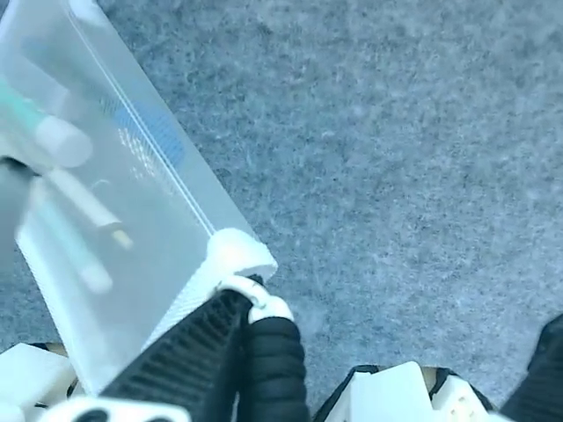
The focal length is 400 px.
<question>From this vantage point, how far off is the surface at (542, 106)? Use centimetres.</question>
<answer>20.8 cm</answer>
<question>Can you tell how far the surface at (355, 74) is from the camera? Use centimetres.</question>
<answer>21.8 cm</answer>
<question>What's the distance from my viewpoint to the surface at (371, 71)? Use centimetres.</question>
<answer>21.7 cm</answer>
<question>depth of the surface at (359, 356)
Use centimetres.</question>
<answer>24.5 cm</answer>
<question>Say the depth of the surface at (432, 90). Use centimetres.</question>
<answer>21.4 cm</answer>
